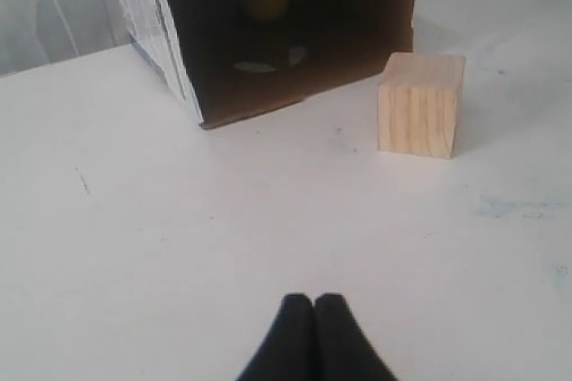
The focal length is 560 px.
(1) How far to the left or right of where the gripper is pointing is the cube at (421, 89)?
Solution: right by 8.5 centimeters
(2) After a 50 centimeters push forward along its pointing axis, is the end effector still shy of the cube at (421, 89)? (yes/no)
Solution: no
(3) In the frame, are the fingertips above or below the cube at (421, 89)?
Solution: below
